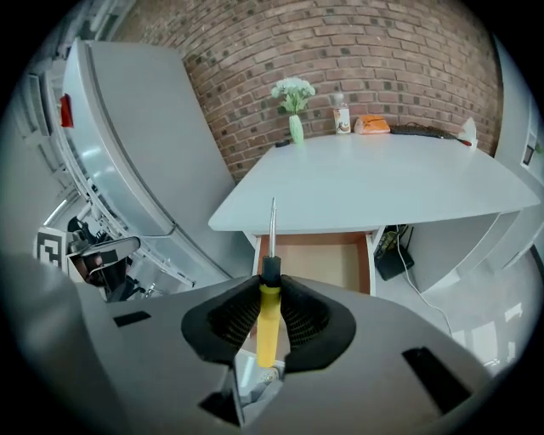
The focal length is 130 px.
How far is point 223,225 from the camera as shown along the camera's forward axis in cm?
23.8

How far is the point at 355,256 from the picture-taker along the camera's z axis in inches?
13.21

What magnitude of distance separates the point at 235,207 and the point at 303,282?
22.1 cm

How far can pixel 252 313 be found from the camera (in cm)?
9.3

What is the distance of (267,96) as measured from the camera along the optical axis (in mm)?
506

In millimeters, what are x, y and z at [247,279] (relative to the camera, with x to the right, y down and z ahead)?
(-21, 53, 100)

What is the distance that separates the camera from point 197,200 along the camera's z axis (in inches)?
21.12

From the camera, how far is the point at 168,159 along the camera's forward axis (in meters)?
0.40

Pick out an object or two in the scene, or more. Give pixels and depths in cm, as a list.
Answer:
- wooden drawer (310, 260): 37.8 cm
- screwdriver (268, 317): 10.2 cm
- white table (374, 182): 20.6 cm

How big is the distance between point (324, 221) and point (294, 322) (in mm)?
135

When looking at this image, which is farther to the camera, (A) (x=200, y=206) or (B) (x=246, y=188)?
(A) (x=200, y=206)

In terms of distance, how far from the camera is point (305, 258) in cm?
38.6

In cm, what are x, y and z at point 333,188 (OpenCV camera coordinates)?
(11.6, -5.2, 22.9)

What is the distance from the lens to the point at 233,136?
0.69m

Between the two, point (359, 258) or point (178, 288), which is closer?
point (359, 258)

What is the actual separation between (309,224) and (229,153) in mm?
791

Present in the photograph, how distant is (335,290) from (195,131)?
77.2 centimetres

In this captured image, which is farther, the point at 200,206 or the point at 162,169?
the point at 200,206
